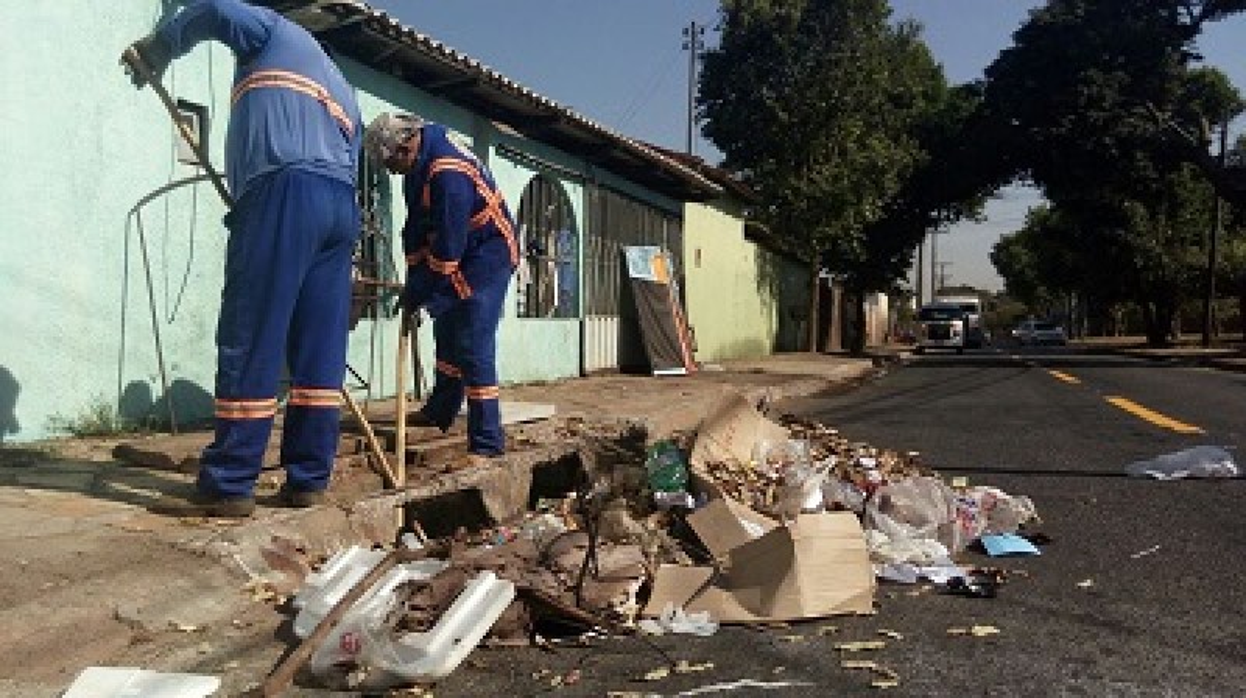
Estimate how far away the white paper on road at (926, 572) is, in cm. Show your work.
Endpoints: (874, 573), (967, 574)
Physical span ≈ 37.2 cm
Apparent span = √((967 − 874)² + (574 − 573)²) = 93 px
Focal length ≈ 1050 px
Depth = focal length × physical span / apparent span = 1050 × 37.2 / 93 = 420.0 cm
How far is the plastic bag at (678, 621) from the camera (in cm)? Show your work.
Endpoints: (637, 622), (718, 625)
Physical span ≈ 27.2 cm
Apparent span = √((718 − 637)² + (625 − 622)²) = 81 px
Depth = focal length × physical span / apparent span = 1050 × 27.2 / 81 = 352.6 cm
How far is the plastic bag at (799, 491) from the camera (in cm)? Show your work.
Endpoints: (825, 469), (781, 520)
Physical span ≈ 31.8 cm
Apparent span = √((825 − 781)² + (520 − 469)²) = 67 px
Depth = focal length × physical span / apparent span = 1050 × 31.8 / 67 = 498.4 cm
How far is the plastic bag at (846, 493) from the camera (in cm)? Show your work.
Endpoints: (823, 495), (864, 495)
Physical span ≈ 19.9 cm
Apparent span = 864 − 823 = 41 px
Depth = focal length × physical span / apparent span = 1050 × 19.9 / 41 = 509.6 cm
